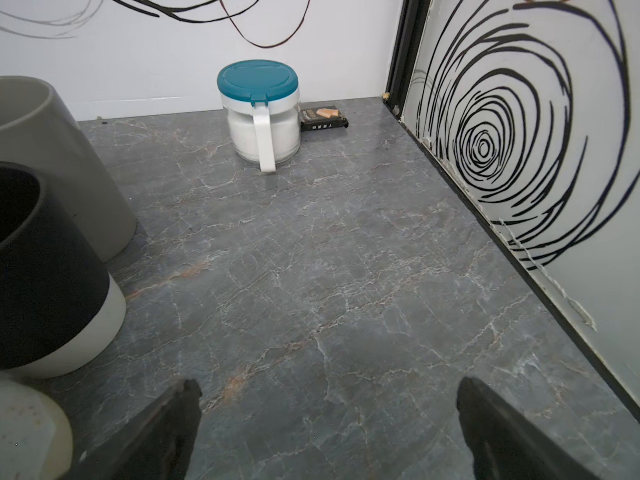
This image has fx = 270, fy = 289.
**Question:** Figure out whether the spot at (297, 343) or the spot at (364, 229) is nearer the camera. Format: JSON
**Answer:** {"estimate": "spot at (297, 343)"}

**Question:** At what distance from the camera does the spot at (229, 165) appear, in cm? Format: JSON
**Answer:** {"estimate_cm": 32.5}

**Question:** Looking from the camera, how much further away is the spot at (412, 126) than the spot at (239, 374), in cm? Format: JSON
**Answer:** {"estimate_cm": 29.6}

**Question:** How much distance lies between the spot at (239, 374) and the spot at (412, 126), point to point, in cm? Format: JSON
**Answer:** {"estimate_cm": 46.3}

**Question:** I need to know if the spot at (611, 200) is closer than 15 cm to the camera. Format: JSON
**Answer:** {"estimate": false}

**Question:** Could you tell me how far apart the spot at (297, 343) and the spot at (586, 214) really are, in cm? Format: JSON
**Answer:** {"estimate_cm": 27.6}

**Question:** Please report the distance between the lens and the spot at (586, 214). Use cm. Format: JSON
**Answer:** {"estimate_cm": 23.4}

